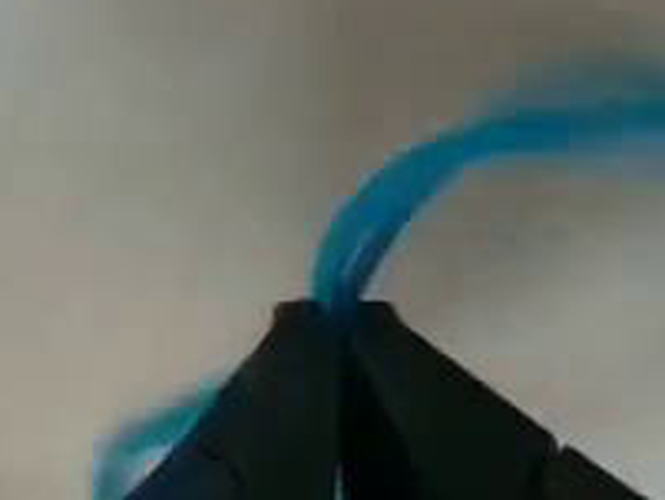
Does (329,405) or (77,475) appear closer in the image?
(329,405)

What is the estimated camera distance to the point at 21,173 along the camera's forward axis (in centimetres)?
11.7

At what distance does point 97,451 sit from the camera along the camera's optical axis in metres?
0.139

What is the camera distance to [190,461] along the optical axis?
0.072 m

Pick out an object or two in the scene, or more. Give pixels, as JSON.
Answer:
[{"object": "blue rubber band", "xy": [547, 140]}]

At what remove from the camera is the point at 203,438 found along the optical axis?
0.075 meters

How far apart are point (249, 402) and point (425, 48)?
0.040 meters

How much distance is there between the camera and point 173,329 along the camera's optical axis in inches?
4.99

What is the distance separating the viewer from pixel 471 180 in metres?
0.111

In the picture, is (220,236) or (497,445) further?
(220,236)

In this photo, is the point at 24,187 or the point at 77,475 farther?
the point at 77,475

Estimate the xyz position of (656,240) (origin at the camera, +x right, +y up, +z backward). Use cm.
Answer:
(3.2, 0.1, -11.3)

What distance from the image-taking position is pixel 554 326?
120 mm

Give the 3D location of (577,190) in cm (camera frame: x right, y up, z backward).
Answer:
(2.4, 0.6, -11.0)

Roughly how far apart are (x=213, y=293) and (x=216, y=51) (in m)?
0.030

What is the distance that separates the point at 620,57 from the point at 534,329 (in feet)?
0.108

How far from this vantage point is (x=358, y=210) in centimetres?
11.5
